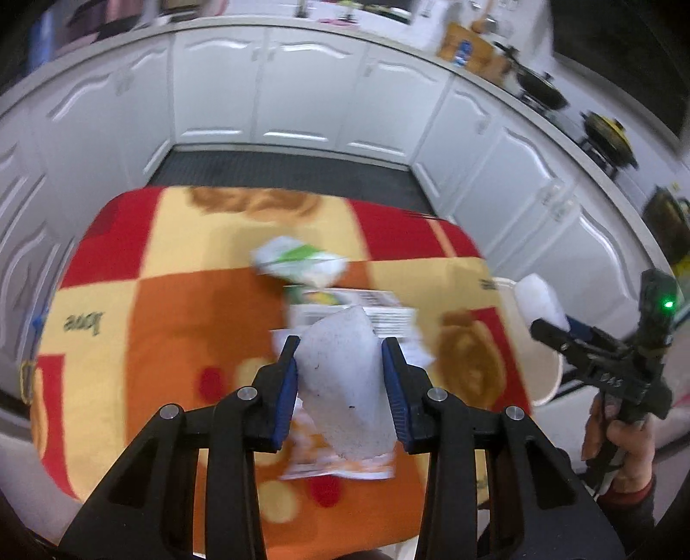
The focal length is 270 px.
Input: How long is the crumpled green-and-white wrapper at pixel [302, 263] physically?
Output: 8.6cm
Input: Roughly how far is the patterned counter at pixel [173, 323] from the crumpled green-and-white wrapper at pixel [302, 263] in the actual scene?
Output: 13.5cm
